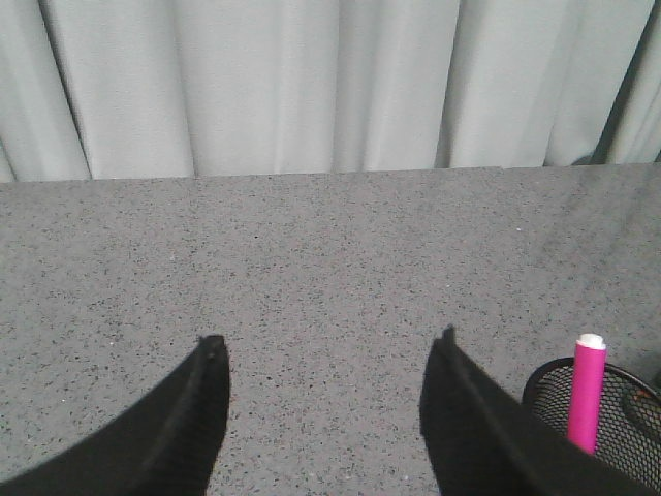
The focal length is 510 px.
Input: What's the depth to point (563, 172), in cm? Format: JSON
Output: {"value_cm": 66}
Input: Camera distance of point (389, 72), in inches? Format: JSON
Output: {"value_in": 21}
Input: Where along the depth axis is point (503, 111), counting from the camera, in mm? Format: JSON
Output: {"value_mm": 602}
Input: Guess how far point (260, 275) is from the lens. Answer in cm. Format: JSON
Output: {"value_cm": 46}
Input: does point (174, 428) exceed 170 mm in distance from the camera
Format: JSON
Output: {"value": false}
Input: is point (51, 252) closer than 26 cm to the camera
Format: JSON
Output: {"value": false}
